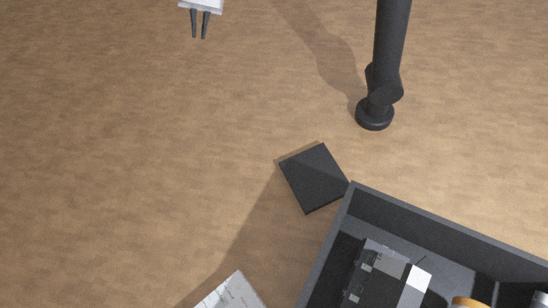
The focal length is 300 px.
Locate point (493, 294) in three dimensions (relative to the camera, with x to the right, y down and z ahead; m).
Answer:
(0.457, 0.294, 0.626)

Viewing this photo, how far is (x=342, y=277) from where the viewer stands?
2.209ft

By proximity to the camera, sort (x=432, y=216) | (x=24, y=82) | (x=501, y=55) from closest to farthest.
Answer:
(x=432, y=216) → (x=501, y=55) → (x=24, y=82)

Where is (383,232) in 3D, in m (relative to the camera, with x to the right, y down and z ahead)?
(0.259, 0.186, 0.710)

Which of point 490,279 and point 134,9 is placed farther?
point 134,9

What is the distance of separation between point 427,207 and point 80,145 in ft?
3.32

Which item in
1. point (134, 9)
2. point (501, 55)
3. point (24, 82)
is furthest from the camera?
point (134, 9)

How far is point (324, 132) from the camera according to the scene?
0.86 metres

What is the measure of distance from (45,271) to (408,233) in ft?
2.90

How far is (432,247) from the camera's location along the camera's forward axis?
0.66 m

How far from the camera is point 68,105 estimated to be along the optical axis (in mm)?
1028

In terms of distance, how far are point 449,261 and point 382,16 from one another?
0.54 m

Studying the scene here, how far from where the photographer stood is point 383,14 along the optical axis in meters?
0.56

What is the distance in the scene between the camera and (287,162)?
0.81 meters

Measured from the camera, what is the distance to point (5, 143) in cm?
97.5

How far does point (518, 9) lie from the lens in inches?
40.09

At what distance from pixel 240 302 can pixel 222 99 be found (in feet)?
1.96

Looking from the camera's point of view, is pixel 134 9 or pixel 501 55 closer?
pixel 501 55

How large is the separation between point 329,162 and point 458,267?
0.37m

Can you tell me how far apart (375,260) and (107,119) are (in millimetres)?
897

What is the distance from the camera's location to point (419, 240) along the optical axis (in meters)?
0.66

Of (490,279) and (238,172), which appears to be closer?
(490,279)

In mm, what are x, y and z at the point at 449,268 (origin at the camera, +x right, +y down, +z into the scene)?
(385, 251, 658)
